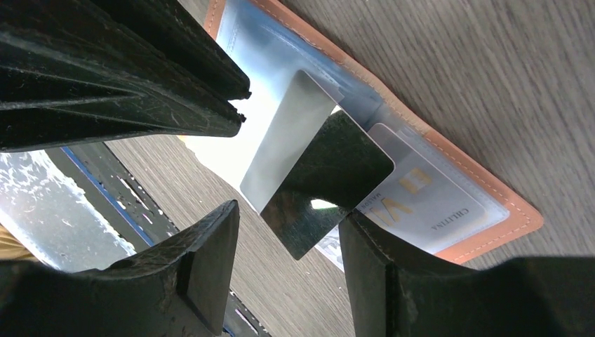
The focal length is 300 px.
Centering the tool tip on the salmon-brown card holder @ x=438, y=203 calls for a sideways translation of 6.2 cm to the right.
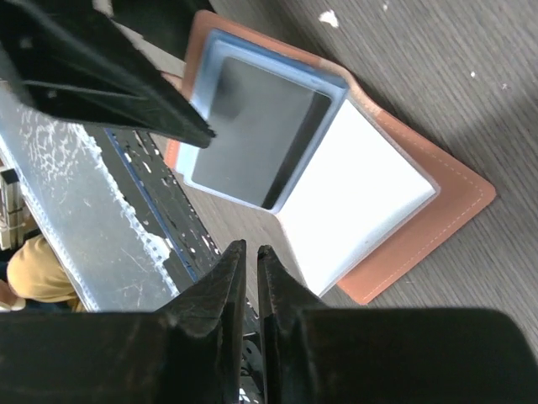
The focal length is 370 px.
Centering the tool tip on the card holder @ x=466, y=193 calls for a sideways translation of 9.0 cm to the right.
